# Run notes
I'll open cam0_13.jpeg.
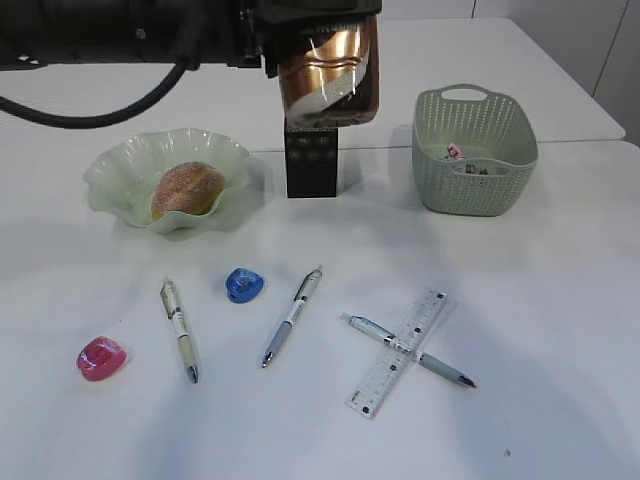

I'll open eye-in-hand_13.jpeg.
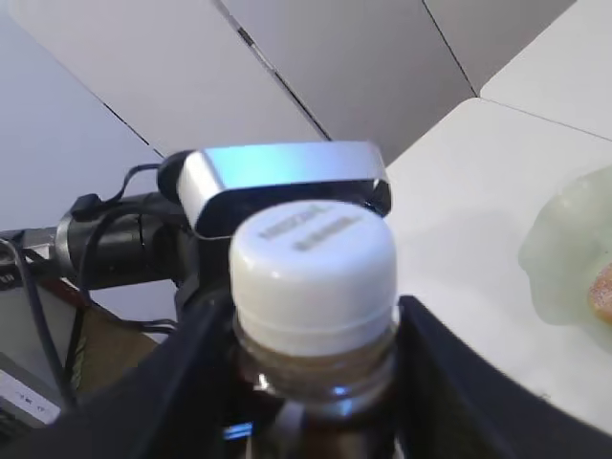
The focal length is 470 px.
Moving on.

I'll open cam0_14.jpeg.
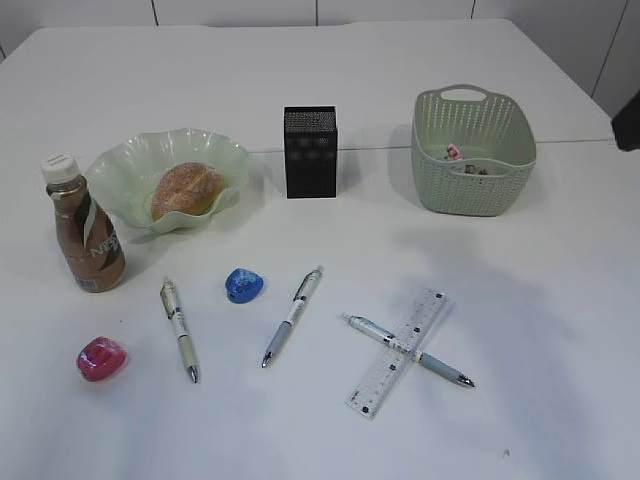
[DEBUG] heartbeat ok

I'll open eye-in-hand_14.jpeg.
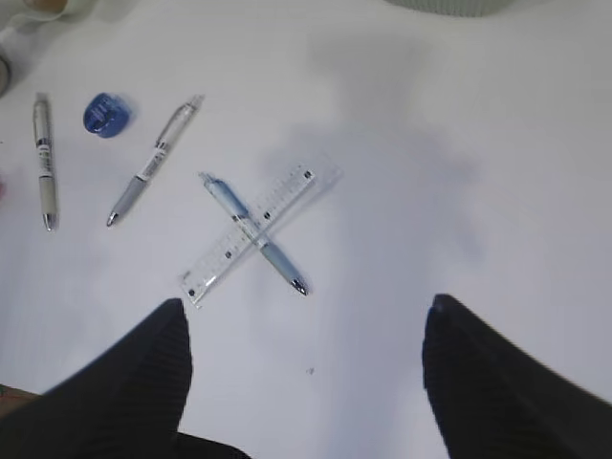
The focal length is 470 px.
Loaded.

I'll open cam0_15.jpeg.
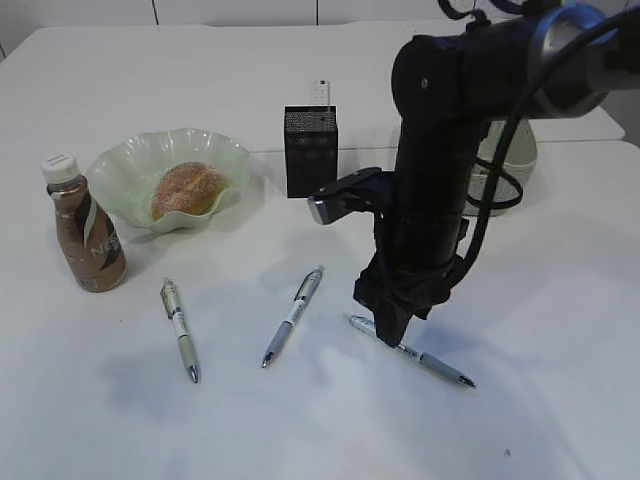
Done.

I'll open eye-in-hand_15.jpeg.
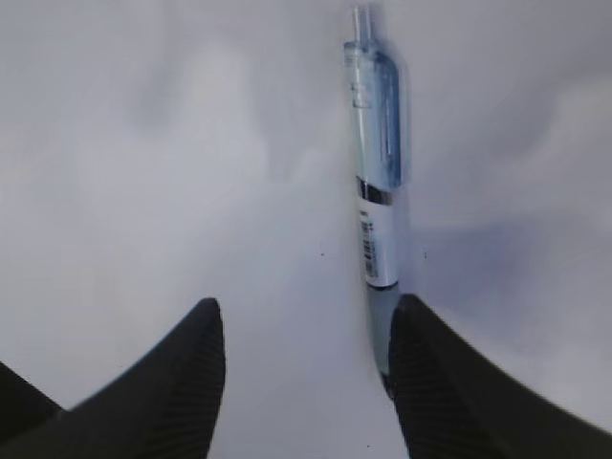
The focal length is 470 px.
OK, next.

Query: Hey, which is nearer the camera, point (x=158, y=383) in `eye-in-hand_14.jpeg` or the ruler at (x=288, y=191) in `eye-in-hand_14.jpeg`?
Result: Should be point (x=158, y=383) in `eye-in-hand_14.jpeg`.
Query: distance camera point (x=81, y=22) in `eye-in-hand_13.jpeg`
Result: The depth is 114.5 cm.
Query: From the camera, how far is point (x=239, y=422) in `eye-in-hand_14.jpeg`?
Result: It's about 39.0 cm away.
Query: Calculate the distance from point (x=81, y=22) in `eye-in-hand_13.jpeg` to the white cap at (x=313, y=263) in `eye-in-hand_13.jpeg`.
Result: Around 127.9 cm, point to point.
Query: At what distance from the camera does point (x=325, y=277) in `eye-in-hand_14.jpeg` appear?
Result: The depth is 38.9 cm.
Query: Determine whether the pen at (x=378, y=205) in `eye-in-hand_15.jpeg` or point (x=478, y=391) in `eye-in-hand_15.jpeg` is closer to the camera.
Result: Point (x=478, y=391) in `eye-in-hand_15.jpeg` is in front.
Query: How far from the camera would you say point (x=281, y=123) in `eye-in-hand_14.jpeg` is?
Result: Approximately 42.3 cm.
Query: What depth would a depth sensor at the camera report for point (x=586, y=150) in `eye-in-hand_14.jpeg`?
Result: I'd say 35.2 cm.
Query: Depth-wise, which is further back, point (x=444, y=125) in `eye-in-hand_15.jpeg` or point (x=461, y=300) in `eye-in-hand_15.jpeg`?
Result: Point (x=461, y=300) in `eye-in-hand_15.jpeg`, it's more distant.
